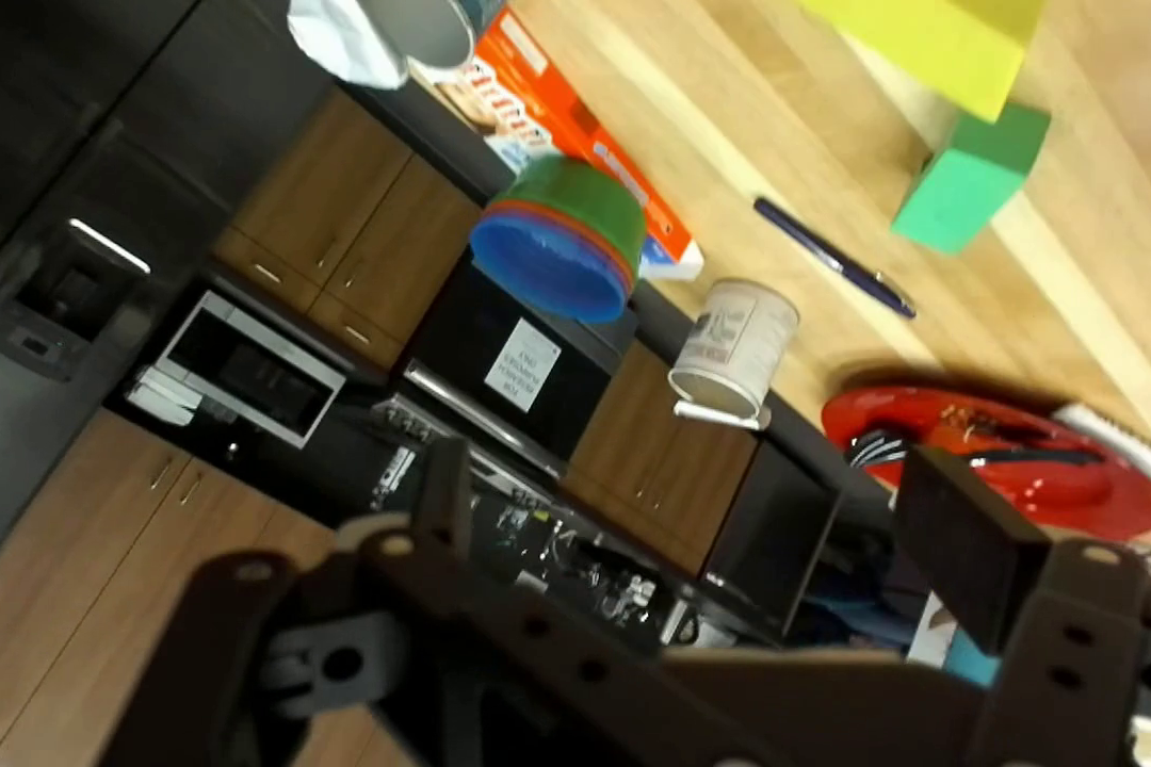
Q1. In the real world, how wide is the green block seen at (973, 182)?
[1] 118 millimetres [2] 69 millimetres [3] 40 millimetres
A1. [3] 40 millimetres

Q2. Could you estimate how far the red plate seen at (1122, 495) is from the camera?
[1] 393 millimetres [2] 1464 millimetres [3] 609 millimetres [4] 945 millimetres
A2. [3] 609 millimetres

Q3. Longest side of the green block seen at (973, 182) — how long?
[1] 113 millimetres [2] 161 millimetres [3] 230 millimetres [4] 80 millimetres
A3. [4] 80 millimetres

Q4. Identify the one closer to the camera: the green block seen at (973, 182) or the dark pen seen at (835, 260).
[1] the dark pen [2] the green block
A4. [2] the green block

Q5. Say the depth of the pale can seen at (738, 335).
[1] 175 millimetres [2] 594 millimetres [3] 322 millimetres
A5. [2] 594 millimetres

